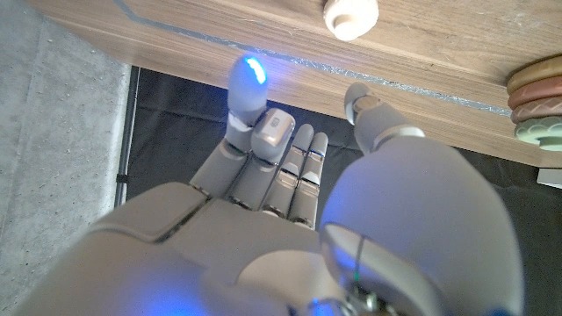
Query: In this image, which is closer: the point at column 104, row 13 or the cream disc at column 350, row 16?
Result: cream disc at column 350, row 16
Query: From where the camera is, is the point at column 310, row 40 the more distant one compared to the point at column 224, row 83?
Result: No.
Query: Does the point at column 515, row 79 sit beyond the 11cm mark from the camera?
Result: Yes.
